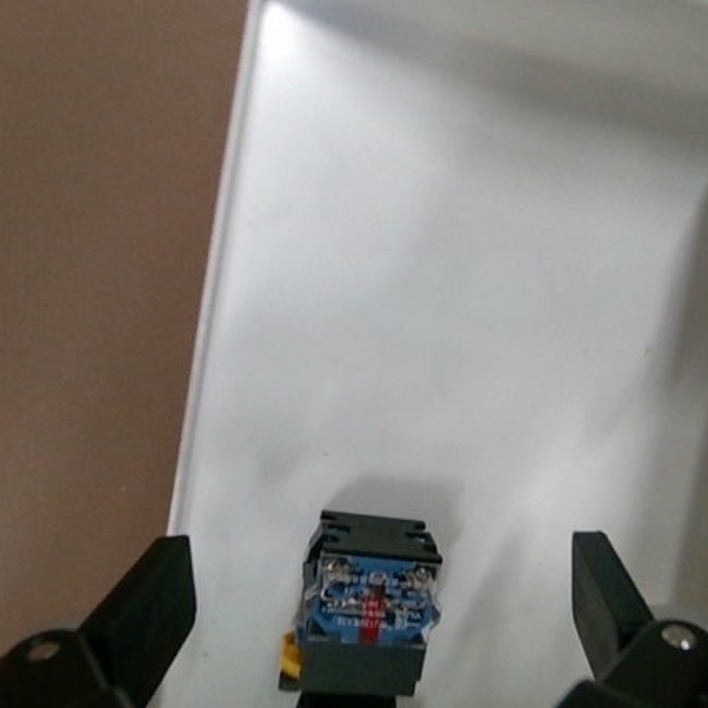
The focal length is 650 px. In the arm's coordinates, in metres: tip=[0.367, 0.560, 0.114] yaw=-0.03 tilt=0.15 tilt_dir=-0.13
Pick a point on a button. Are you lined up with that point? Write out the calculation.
Button: pixel (370, 608)
Going straight down, the gripper lands at: (372, 487)
Error right in the picture ≈ -0.003 m
Error up in the picture ≈ -0.020 m
Picture right, in the arm's axes = (cos(yaw), sin(yaw)) = (cos(-0.03), sin(-0.03)) = (1.000, -0.030)
Picture up, in the arm's axes = (-sin(yaw), cos(yaw)) = (0.030, 1.000)
Move = error right * picture right + error up * picture up = -0.003 * (1.000, -0.030) + (-0.020) * (0.030, 1.000) = (-0.004, -0.020) m
Target = tip + move = (0.367, 0.560) + (-0.004, -0.020) = (0.363, 0.540) m
Length of the move = sqrt((-0.004)^2 + (-0.020)^2) = 0.02040 m
Lined up (within 0.02 m)? 0.02040 >= 0.02, so no
